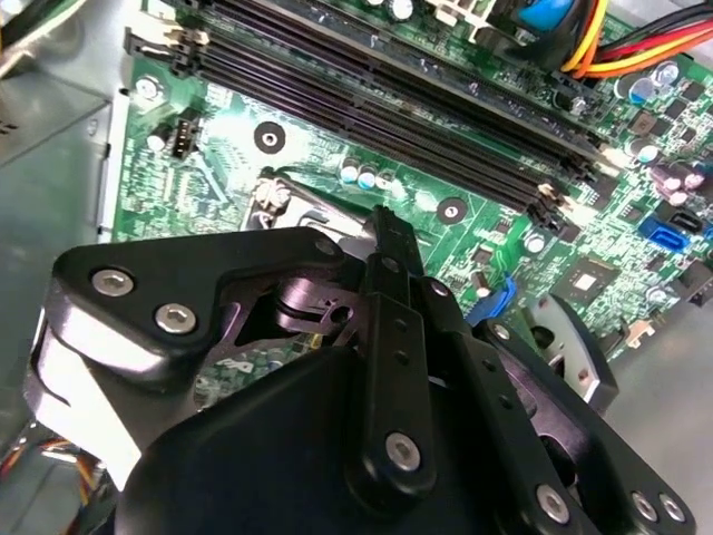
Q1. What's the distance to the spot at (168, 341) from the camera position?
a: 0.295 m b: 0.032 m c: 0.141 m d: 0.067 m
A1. d: 0.067 m

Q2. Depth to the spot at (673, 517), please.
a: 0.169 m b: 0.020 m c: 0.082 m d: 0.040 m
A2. c: 0.082 m

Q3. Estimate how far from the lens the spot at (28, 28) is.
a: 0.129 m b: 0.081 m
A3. a: 0.129 m

